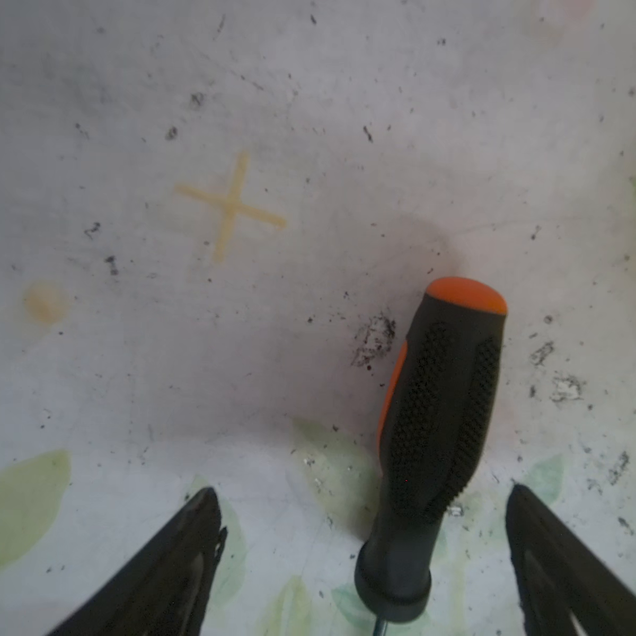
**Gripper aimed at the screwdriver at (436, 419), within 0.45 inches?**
no

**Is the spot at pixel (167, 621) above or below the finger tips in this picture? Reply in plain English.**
The spot at pixel (167, 621) appears below the finger tips in the picture.

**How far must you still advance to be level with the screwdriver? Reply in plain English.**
0.4 inches ahead.

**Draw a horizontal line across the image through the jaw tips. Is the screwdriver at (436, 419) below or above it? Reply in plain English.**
The screwdriver at (436, 419) appears above the jaw tips in the image.

